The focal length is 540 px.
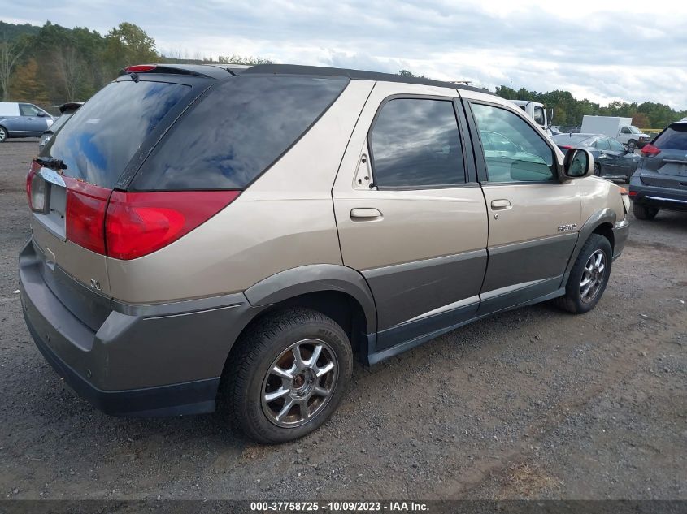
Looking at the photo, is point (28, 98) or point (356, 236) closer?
point (356, 236)

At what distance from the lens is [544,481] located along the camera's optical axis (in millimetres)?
2623

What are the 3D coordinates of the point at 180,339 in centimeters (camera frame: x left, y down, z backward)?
(69, 35, -230)

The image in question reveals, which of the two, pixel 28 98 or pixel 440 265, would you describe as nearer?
pixel 440 265

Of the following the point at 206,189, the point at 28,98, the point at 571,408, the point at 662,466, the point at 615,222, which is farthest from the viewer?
the point at 28,98

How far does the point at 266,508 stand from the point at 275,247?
1.16 m

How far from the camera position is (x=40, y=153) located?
3131 mm

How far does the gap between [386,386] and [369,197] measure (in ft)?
4.30

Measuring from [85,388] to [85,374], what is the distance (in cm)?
7

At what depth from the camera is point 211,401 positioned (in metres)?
2.51

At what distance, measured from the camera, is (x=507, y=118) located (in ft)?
12.7

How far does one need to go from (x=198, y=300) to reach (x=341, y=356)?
35.7 inches

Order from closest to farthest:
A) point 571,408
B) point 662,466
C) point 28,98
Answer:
point 662,466, point 571,408, point 28,98

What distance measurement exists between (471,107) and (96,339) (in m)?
2.66

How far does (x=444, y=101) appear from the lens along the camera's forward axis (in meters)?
3.43

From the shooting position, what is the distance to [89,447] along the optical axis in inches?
108

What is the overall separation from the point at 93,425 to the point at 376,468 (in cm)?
154

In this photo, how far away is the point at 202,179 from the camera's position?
2.32 metres

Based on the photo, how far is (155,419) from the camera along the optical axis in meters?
3.04

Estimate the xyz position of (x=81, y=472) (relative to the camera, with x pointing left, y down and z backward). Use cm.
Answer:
(124, 102, -257)

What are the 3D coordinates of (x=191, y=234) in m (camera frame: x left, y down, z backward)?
(0.63, -0.09, -2.25)

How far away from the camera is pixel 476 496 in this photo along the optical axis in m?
2.52

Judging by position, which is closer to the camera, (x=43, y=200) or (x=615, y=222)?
(x=43, y=200)
